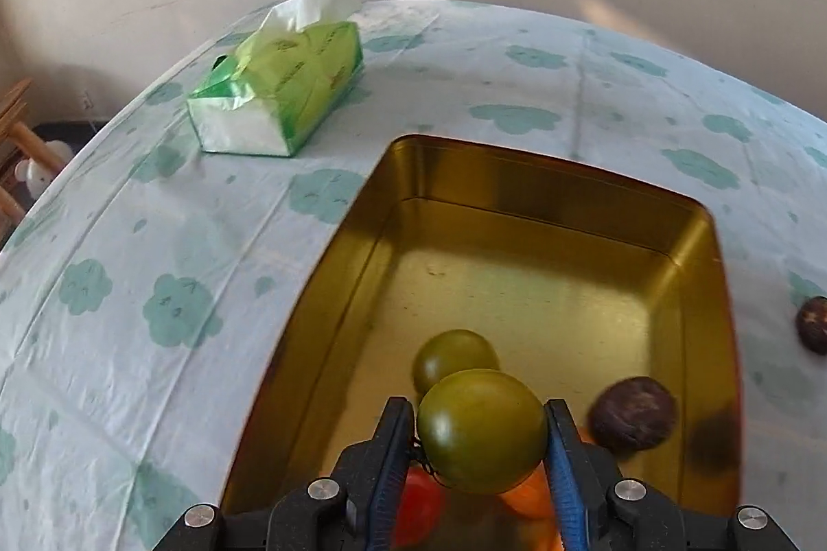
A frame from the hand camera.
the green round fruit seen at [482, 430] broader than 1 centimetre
Yes.

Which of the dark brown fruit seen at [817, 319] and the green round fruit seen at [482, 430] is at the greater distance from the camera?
The dark brown fruit.

